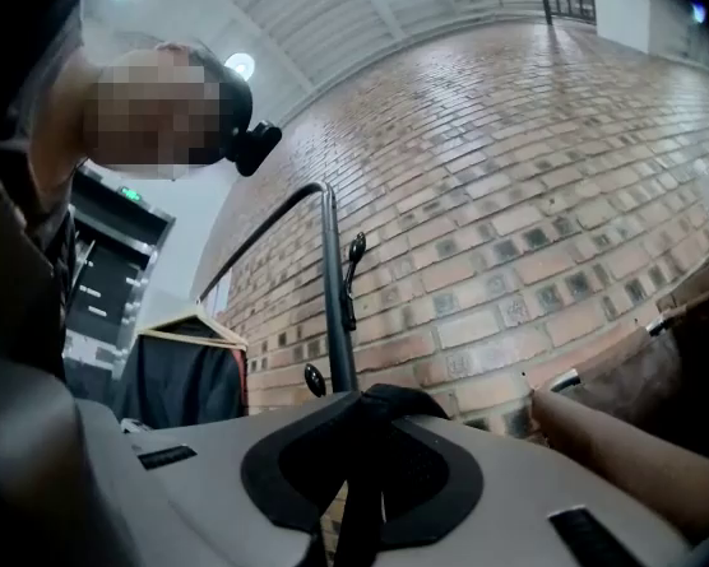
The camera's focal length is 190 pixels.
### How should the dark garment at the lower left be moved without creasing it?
Lift it by the hook of its hanger and keep it hanging straight.

### Let me know the depth of the spot at <510, 184>. No need to be exact.
36 centimetres

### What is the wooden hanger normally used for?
It is used for hanging up clothes so they keep their shape.

### Please verify whether the lens is less than 28 centimetres from the spot at <458, 135>. (yes/no)
no

### From this vantage point, how far off is the spot at <427, 297>? No need to be exact.
39 centimetres

### Estimate the distance from the camera to the point at pixel <315, 381>. No need to be exact.
19 centimetres

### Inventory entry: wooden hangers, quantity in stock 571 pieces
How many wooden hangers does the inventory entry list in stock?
The entry lists 571 pieces in stock.

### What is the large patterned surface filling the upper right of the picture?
A brick wall.

